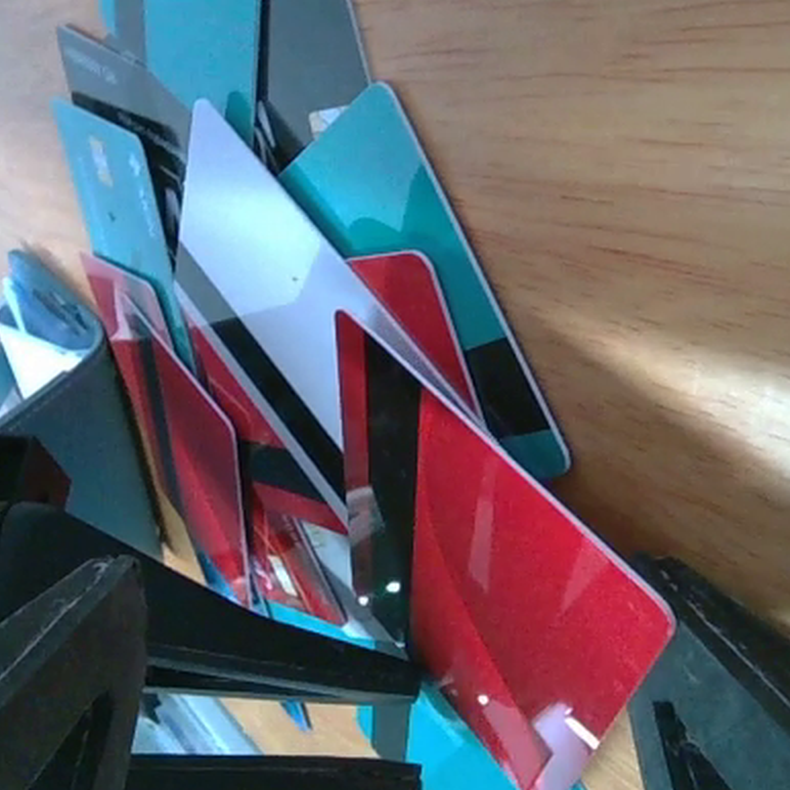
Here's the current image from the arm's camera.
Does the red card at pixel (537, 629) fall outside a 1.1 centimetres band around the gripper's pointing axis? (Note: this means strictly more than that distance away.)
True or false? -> true
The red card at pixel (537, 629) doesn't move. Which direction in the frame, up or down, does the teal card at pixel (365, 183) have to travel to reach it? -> down
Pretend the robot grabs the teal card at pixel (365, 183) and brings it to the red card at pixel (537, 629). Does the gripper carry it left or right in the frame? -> right
